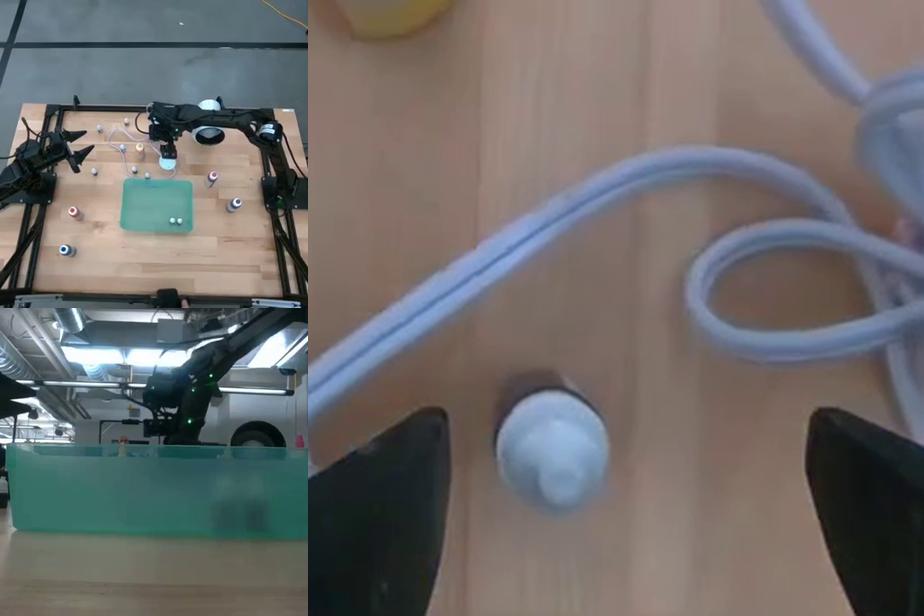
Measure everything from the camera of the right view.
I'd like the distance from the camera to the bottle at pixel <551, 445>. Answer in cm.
Approx. 10.4 cm.
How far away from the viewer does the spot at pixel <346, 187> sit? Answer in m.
Approx. 0.136 m.
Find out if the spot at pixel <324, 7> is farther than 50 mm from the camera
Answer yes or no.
Yes.
